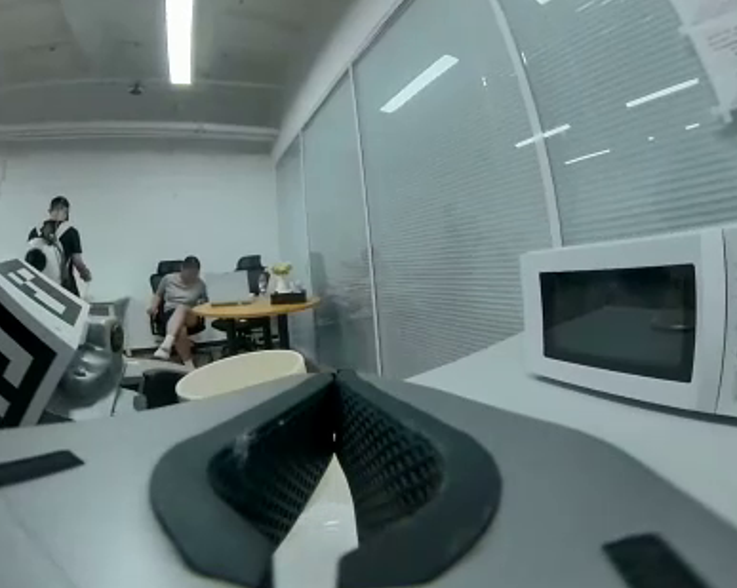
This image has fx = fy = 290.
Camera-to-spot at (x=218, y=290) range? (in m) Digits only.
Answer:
1.91
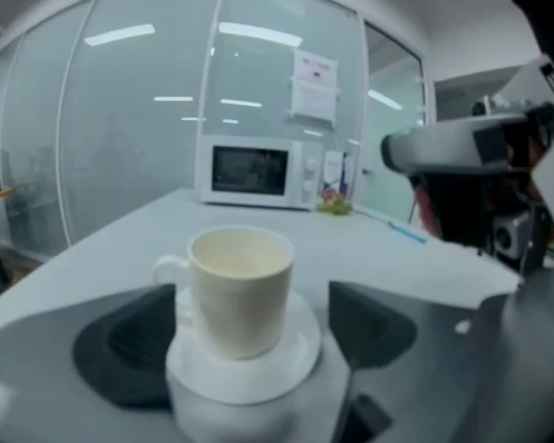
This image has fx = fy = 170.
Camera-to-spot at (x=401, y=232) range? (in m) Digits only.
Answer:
0.50
